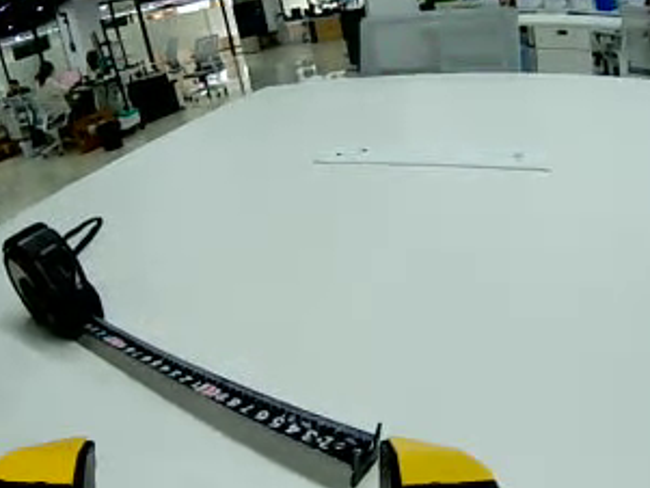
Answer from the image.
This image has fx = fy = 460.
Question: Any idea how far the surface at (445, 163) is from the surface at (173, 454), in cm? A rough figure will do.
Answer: 42 centimeters

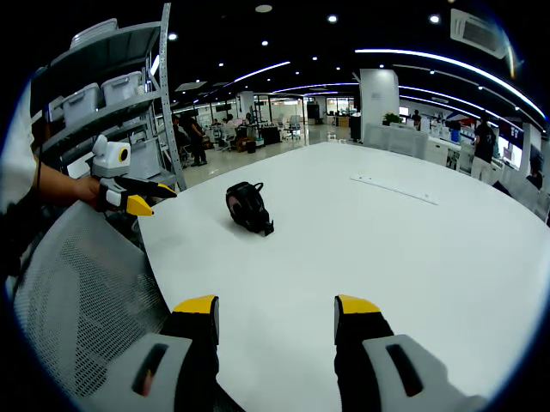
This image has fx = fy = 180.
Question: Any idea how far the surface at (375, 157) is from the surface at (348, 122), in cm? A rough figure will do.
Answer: 534 centimeters

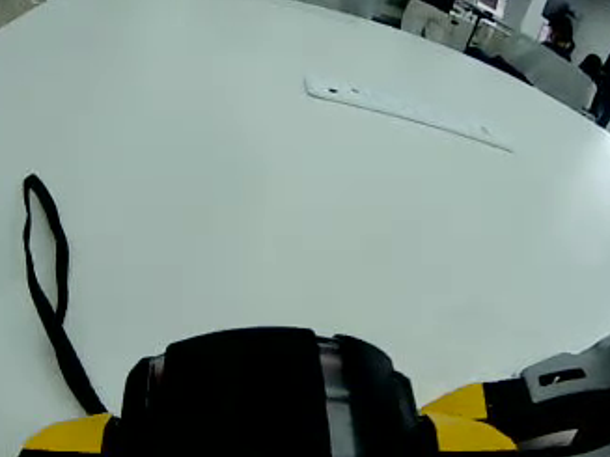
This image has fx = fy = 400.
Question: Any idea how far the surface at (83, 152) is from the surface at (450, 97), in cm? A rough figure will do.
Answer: 52 centimeters

